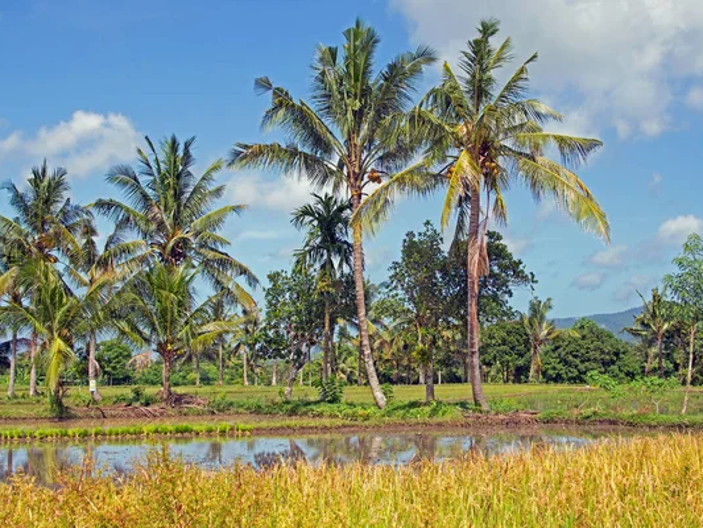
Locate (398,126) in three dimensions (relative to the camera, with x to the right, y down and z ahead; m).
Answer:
(1.36, -3.95, 20.21)

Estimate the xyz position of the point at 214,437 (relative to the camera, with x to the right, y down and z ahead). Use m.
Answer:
(-3.28, 4.14, 16.81)

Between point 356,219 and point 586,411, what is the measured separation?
27.7 feet

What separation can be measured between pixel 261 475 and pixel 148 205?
20.8 metres

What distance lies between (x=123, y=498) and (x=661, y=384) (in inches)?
707

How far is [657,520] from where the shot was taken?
6.18 m

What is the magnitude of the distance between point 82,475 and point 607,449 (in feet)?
20.9

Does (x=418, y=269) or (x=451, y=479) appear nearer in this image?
(x=451, y=479)

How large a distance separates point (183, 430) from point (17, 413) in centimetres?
707

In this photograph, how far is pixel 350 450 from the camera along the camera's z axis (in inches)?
559

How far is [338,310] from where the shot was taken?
26.8m

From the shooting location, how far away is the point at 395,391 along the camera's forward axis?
34609 mm

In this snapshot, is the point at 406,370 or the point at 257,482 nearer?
the point at 257,482

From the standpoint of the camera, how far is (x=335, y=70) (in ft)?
70.5

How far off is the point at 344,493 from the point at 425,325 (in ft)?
61.7

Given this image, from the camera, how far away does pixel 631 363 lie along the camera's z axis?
48.8 metres

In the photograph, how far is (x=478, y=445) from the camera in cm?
1456

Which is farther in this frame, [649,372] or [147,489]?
[649,372]

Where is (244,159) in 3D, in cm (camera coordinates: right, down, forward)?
(-327, -321, 2153)

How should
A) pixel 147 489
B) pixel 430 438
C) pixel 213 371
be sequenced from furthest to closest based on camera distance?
pixel 213 371
pixel 430 438
pixel 147 489

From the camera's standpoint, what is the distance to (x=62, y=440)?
16160 millimetres

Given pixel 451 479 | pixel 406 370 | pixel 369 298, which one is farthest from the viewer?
pixel 406 370

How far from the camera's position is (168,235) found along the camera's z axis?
2560 centimetres
